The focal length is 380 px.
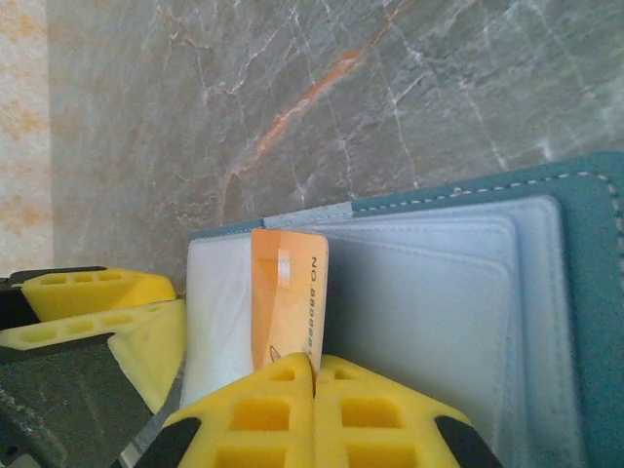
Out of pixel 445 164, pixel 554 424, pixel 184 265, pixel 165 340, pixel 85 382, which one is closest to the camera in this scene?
pixel 554 424

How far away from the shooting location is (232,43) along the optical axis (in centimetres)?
14.6

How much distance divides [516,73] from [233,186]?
0.346ft

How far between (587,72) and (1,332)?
0.566 feet

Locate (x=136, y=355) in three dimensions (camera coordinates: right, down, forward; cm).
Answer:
(-6.2, 4.3, 13.2)

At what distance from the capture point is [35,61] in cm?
56.5

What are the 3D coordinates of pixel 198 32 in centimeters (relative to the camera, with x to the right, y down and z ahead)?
(-5.2, -8.8, 16.9)

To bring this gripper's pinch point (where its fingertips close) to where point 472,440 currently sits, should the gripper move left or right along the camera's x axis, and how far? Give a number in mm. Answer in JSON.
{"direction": "right", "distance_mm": 23}

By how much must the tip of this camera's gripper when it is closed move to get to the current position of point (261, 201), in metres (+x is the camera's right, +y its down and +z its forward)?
(-0.019, -0.046, 0.041)

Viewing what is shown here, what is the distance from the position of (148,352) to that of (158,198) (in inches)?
3.90

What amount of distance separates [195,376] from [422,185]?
12.3 cm

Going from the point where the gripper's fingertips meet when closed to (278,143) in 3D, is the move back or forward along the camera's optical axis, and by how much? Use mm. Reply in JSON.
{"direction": "forward", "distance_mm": 32}

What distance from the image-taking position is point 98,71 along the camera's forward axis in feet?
1.005

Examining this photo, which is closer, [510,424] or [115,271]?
[510,424]

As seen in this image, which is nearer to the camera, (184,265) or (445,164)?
(445,164)

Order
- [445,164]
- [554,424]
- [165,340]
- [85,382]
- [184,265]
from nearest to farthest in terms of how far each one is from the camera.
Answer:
[554,424], [445,164], [85,382], [165,340], [184,265]

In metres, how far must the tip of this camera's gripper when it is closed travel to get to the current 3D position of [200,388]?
0.080

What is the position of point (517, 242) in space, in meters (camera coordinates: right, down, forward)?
(0.034, 0.002, 0.065)

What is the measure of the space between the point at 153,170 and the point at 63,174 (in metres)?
0.311

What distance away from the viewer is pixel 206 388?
0.148m

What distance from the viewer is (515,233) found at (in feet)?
0.213

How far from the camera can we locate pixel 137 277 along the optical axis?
0.187 metres

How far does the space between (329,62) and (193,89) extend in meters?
0.091

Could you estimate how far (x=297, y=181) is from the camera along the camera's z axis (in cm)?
11.8

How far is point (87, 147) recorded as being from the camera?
1.135ft

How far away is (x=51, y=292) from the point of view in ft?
0.552

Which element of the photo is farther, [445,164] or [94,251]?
[94,251]
